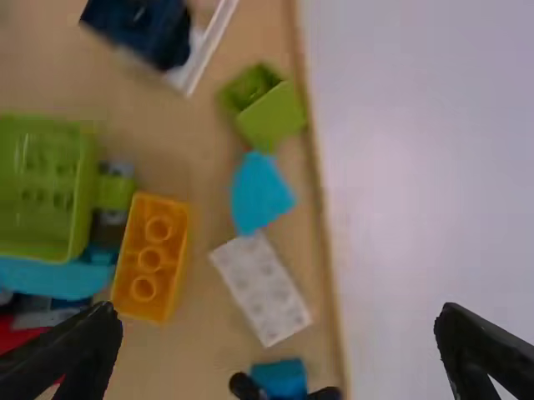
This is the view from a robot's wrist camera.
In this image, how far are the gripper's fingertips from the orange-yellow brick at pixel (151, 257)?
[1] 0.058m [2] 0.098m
2
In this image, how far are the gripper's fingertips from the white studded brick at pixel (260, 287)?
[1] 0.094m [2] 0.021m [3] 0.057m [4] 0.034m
1
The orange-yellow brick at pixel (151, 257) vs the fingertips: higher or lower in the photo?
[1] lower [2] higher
2
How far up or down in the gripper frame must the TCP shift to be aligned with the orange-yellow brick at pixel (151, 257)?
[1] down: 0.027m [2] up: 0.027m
1
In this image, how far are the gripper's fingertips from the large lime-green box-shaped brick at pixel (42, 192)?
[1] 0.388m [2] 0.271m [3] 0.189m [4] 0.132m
4
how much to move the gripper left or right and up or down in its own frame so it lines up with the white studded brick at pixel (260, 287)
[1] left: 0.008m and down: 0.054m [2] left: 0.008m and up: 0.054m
1
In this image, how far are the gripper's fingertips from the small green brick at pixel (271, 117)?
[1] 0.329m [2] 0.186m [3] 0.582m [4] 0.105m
4
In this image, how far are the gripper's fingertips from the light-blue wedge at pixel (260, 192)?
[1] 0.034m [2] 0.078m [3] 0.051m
2
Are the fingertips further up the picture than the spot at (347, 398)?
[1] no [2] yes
2
